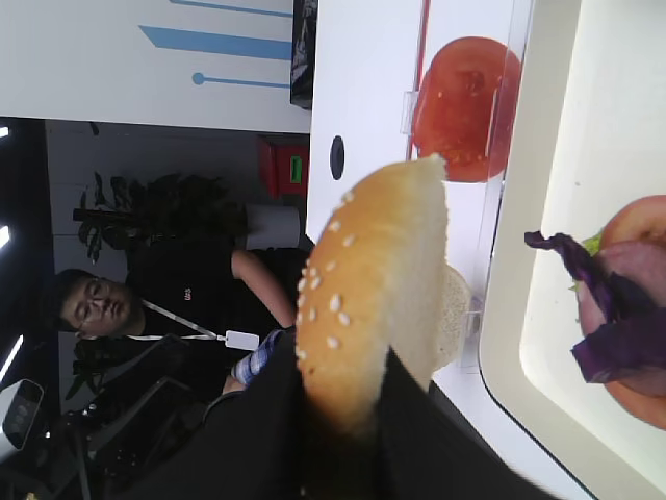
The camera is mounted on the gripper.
What distance separates pixel [241, 234] from the camera? 11.3ft
If you measured from the camera, would pixel [165, 246] or pixel [24, 430] be closer? pixel [24, 430]
Not the pixel distance, the real one: how far is pixel [165, 246] from pixel [24, 430]? 4.4ft
How far is pixel [112, 183] from pixel [241, 234]? 3.0ft
what is distance of pixel [83, 118] to the camera 4.6ft
